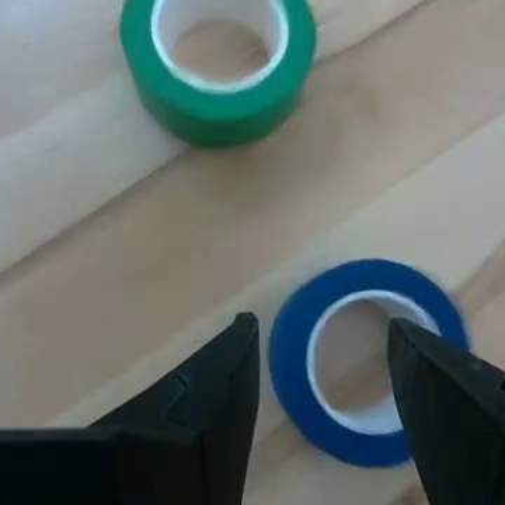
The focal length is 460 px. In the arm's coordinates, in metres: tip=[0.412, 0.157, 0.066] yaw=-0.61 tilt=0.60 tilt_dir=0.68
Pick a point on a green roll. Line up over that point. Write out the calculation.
Green roll: pixel (218, 63)
Where the gripper would land: (288, 343)
Offset right in the picture ≈ -0.026 m
Offset up in the picture ≈ 0.115 m
Picture right, in the arm's axes = (cos(yaw), sin(yaw)) = (cos(-0.61), sin(-0.61)) = (0.820, -0.573)
Picture up, in the arm's axes = (-sin(yaw), cos(yaw)) = (0.573, 0.820)
Move = offset right × picture right + offset up × picture up = -0.026 × (0.820, -0.573) + 0.115 × (0.573, 0.820) = (0.045, 0.109) m
Goal = tip + move = (0.412, 0.157) + (0.045, 0.109) = (0.457, 0.266) m
Length of the move = √(0.045² + 0.109²) = 0.118 m
Lined up to begin with (within 0.02 m)? 0.118 ≥ 0.02, so no
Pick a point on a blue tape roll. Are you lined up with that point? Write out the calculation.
Blue tape roll: pixel (372, 278)
Where the gripper would land: (288, 343)
Offset right in the picture ≈ 0.030 m
Offset up in the picture ≈ 0.022 m
Picture right, in the arm's axes = (cos(yaw), sin(yaw)) = (cos(-0.61), sin(-0.61)) = (0.820, -0.573)
Picture up, in the arm's axes = (-sin(yaw), cos(yaw)) = (0.573, 0.820)
Move = offset right × picture right + offset up × picture up = 0.030 × (0.820, -0.573) + 0.022 × (0.573, 0.820) = (0.037, 0.001) m
Goal = tip + move = (0.412, 0.157) + (0.037, 0.001) = (0.449, 0.158) m
Length of the move = √(0.037² + 0.001²) = 0.037 m
Lined up (within 0.02 m)? 0.037 ≥ 0.02, so no
